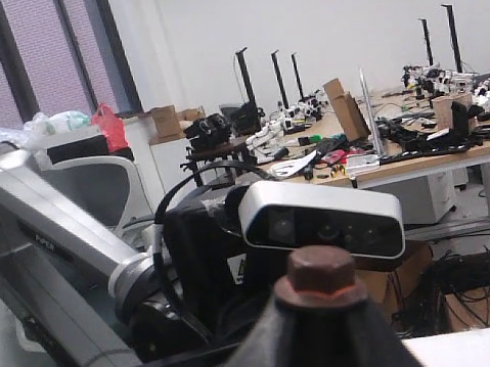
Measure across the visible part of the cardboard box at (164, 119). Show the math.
Physical size ≈ 25.9 cm
Opposite edges: (161, 108), (170, 135)
Size in pixels = √((170 − 161)² + (135 − 108)²) = 28 px
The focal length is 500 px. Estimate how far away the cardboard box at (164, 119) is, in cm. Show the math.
Depth = focal length × physical size / size in pixels = 500 × 25.9 / 28 = 462.5 cm
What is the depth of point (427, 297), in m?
2.037
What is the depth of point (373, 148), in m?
2.047
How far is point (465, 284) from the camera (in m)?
1.947
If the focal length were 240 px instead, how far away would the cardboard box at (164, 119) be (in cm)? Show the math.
Depth = focal length × physical size / size in pixels = 240 × 25.9 / 28 = 222.0 cm
